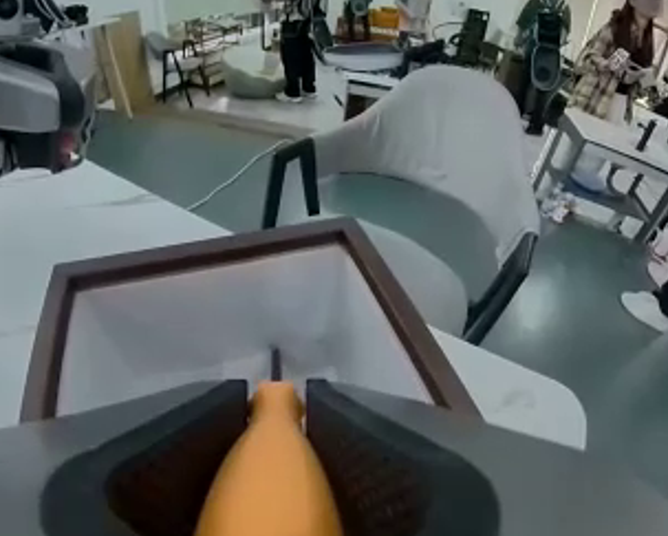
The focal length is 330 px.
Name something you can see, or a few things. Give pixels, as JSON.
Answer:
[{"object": "screwdriver", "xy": [261, 508]}, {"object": "container", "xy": [62, 314]}]

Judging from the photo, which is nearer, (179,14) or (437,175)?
(437,175)

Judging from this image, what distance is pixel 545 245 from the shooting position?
155.7 cm

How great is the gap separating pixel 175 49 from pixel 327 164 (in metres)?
2.994

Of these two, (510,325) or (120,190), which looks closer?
(120,190)

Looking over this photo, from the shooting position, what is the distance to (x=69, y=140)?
0.166 metres

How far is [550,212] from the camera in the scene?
5.626 feet

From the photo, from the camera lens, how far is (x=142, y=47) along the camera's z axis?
96.86 inches

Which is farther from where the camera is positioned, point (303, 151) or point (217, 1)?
point (217, 1)

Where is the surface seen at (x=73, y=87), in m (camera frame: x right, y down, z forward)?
(-0.118, -0.082, 0.110)

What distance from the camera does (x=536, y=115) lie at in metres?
3.254

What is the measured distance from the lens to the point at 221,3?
134.99 inches

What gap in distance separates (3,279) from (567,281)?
1.793 m

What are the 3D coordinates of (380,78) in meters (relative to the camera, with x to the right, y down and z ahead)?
(0.271, -0.987, 1.596)

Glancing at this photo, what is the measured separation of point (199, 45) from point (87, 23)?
2068mm

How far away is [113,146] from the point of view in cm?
177.6

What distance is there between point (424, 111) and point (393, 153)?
0.120 meters

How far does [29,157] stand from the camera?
16.9 cm
